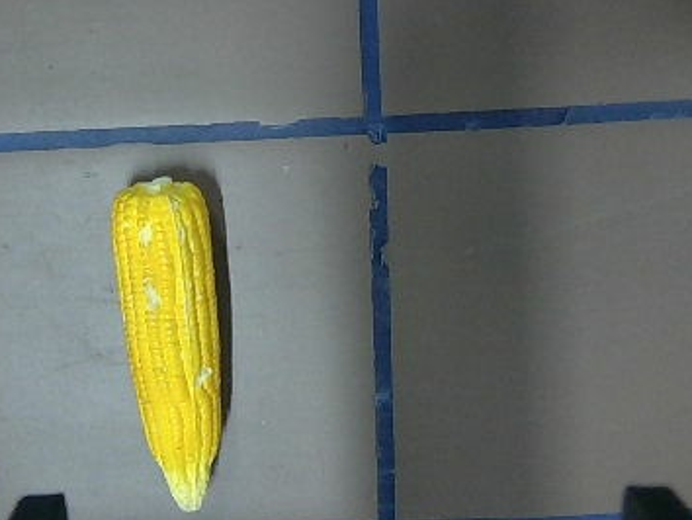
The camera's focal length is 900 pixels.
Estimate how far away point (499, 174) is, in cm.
49.5
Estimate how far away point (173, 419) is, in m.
0.479
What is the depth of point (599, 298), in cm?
50.7
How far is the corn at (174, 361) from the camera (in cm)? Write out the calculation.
Actual size ≈ 18.6 cm
Opposite edges: (156, 180), (189, 511)
Size in pixels = √((189 − 156)² + (511 − 180)²) = 333 px
Distance = focal length × actual size / size in pixels = 900 × 18.6 / 333 = 50.3 cm
